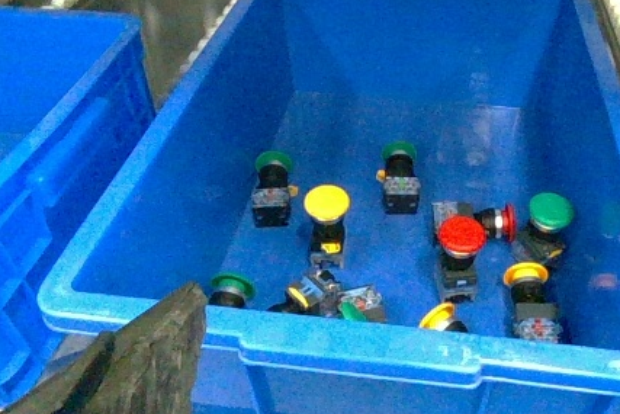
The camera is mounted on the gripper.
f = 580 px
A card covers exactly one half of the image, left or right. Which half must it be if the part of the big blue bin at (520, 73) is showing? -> Left
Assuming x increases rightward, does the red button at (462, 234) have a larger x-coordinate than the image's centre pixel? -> Yes
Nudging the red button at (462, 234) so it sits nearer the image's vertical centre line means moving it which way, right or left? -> Left
